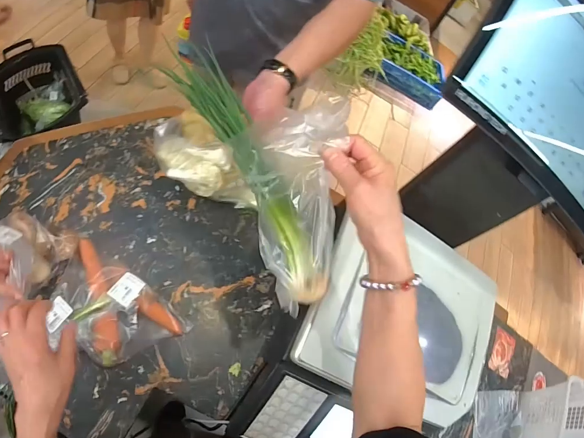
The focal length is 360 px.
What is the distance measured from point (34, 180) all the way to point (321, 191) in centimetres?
52.7

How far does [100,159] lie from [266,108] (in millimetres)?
346

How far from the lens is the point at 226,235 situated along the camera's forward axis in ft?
2.078

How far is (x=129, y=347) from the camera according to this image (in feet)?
1.611

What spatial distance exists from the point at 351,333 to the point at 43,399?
37.8 centimetres

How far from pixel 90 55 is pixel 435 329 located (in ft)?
7.028

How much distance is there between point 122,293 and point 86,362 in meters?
0.137

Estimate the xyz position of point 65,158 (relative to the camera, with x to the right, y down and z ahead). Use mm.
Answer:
(-422, -125, 578)

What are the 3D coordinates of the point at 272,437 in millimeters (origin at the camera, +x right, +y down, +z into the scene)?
(-16, 321, 462)

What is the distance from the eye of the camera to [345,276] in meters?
0.491

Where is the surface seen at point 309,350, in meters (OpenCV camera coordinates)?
(0.026, 0.167, 0.439)

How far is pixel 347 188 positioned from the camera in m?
0.345

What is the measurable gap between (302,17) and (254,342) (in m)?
0.637

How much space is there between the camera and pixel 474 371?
20.67 inches

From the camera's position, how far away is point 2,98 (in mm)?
1102

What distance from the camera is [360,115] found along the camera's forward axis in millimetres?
2136

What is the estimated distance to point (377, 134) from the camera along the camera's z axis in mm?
2084

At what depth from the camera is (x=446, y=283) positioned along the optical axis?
0.565 meters
